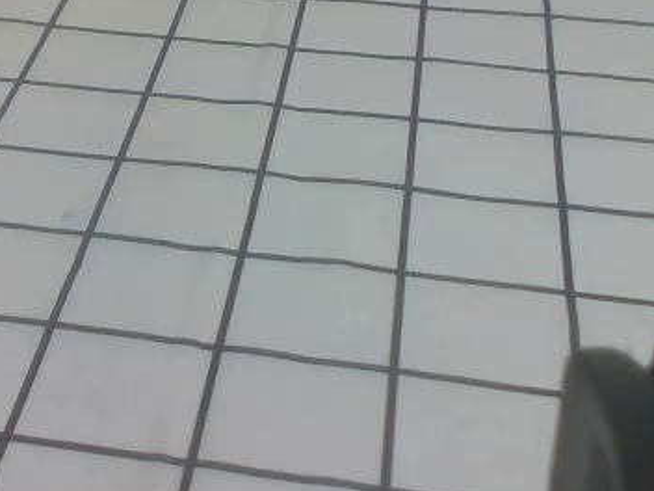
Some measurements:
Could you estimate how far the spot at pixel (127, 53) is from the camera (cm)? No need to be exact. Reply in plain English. It's about 41 centimeters away.
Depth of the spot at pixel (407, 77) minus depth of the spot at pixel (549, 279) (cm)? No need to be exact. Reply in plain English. My estimate is 8 centimeters.
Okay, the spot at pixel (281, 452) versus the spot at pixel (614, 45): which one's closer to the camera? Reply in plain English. Looks like the spot at pixel (281, 452).
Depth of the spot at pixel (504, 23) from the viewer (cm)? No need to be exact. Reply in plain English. Roughly 44 centimeters.
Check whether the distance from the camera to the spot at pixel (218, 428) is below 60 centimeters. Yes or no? yes
